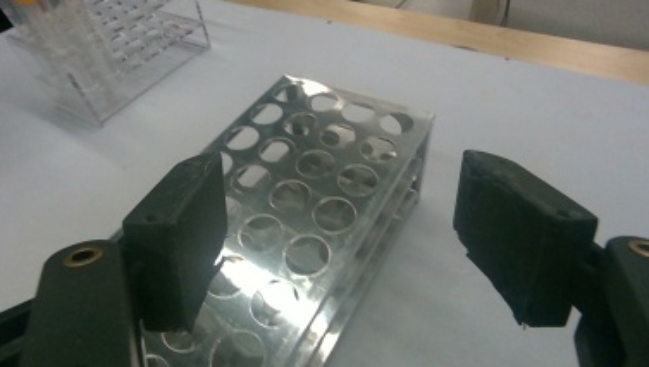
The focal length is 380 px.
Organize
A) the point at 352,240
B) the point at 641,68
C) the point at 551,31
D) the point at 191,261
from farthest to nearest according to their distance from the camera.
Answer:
the point at 551,31, the point at 641,68, the point at 352,240, the point at 191,261

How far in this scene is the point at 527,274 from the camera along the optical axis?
0.08 meters

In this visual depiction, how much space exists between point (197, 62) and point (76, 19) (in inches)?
4.84

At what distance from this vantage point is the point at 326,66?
0.38 metres

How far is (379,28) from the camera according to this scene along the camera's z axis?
1.543ft

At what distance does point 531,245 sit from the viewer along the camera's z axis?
0.253 ft

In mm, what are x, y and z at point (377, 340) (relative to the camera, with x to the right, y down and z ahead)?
(29, 85, 205)

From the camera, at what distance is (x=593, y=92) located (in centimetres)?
32.7

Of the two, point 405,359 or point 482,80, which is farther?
point 482,80

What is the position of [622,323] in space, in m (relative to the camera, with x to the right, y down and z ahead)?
(0.046, 0.022, 0.059)

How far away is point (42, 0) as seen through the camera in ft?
0.89

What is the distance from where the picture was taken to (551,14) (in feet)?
5.85

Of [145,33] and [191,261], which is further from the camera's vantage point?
[145,33]

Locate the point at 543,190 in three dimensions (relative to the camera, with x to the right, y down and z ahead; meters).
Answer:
(0.047, 0.001, 0.081)

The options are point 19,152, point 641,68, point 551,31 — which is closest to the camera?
point 19,152

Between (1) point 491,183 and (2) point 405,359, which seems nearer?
(1) point 491,183

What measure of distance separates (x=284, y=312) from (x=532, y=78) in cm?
32.5

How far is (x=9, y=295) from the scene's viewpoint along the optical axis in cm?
23.4

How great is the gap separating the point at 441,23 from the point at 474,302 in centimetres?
37.3

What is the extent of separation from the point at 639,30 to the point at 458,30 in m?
1.75

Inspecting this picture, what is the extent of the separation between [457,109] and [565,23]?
6.053 ft

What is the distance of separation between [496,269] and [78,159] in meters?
0.34

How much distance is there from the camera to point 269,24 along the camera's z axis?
45.0cm
